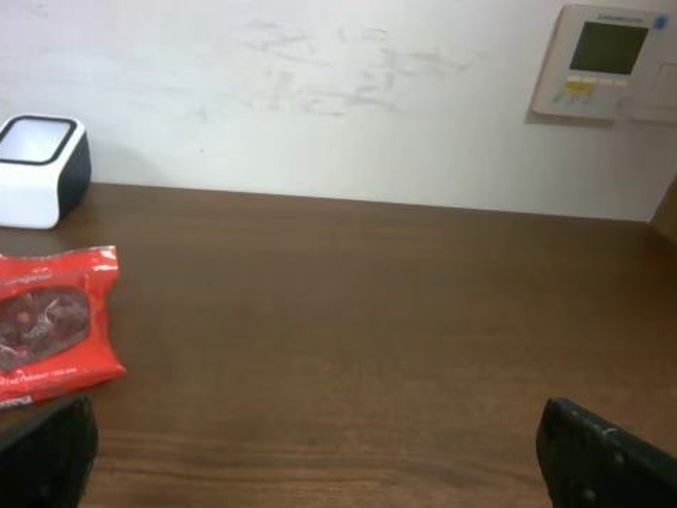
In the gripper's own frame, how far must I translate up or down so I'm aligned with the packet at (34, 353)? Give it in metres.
0.109 metres down

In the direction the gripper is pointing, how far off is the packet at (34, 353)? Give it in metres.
0.166 metres

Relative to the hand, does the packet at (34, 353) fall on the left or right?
left

